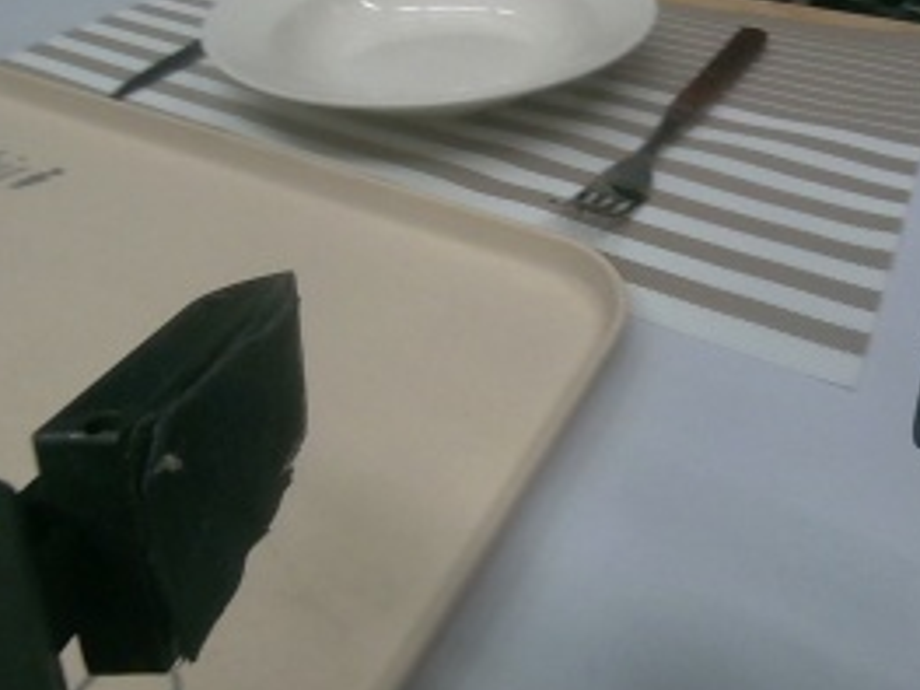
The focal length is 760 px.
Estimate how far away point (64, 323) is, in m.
0.245
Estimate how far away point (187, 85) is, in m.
0.378
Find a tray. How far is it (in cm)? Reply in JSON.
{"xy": [22, 215], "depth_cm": 29.2}
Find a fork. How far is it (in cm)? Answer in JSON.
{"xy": [620, 187], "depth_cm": 29.8}
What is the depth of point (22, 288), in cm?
25.9
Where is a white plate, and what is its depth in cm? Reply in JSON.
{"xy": [404, 22], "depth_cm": 41.6}
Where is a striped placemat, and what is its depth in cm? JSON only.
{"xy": [753, 250], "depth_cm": 27.0}
